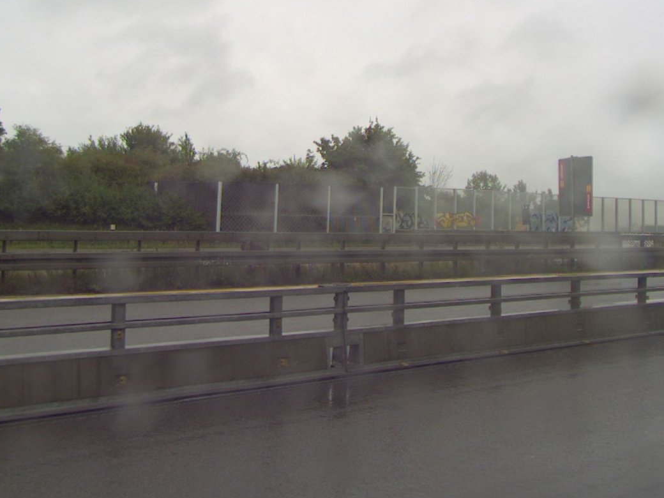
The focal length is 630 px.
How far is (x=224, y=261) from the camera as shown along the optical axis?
552 inches

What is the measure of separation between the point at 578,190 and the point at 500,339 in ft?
55.9

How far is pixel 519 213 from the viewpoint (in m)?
52.2

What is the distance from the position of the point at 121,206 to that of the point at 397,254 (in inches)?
990

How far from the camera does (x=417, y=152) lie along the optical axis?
5531cm

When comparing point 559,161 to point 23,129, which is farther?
point 23,129

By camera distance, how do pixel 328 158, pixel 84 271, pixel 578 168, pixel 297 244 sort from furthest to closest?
1. pixel 328 158
2. pixel 578 168
3. pixel 297 244
4. pixel 84 271

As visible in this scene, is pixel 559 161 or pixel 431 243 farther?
pixel 559 161

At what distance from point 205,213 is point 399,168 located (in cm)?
1704

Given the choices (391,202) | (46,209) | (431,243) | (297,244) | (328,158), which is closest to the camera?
(297,244)

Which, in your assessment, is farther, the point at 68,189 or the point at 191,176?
the point at 191,176

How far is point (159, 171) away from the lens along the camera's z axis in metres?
39.2

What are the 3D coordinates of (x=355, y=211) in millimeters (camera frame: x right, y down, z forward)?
(1512, -2532, 44162)

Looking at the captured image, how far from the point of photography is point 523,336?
7.66 m

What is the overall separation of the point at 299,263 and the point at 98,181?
25326 mm

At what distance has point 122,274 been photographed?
1240cm

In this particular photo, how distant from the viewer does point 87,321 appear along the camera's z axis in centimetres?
791

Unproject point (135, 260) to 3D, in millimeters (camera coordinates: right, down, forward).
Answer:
(-3999, 221, 12437)

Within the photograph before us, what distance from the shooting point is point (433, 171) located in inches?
2113

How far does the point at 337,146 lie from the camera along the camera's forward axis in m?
49.7

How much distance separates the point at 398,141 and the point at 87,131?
83.4ft

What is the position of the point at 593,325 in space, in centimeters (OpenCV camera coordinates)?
(334, 94, 867)

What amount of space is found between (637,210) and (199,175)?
43.6 m
